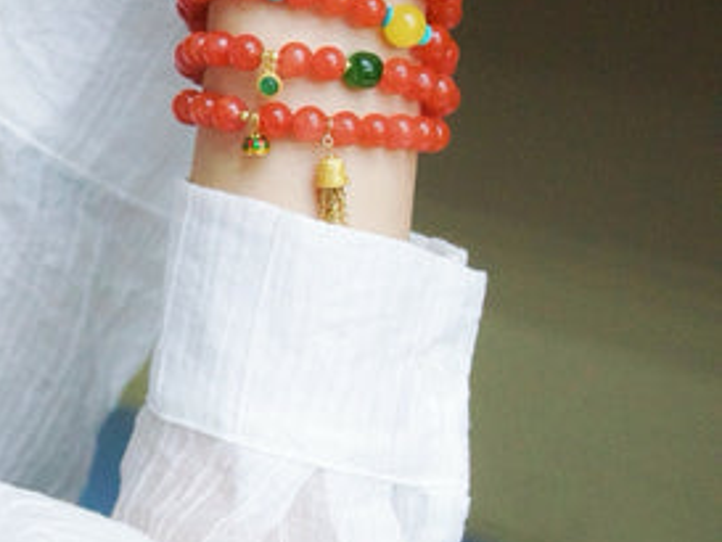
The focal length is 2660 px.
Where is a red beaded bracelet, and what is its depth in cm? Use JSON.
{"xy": [323, 3], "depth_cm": 63.0}
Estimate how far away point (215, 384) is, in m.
0.624
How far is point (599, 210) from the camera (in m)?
0.983
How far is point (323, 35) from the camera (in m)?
0.635
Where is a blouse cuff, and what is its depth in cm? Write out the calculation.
Location: (318, 342)
Opposite edges: (170, 276), (466, 405)
Size in pixels = √((466 − 170)² + (405 − 276)²) = 323 px
Physical size ≈ 7.6 cm
Distance from the camera = focal length × physical size / size in pixels = 2660 × 7.6 / 323 = 62.6 cm
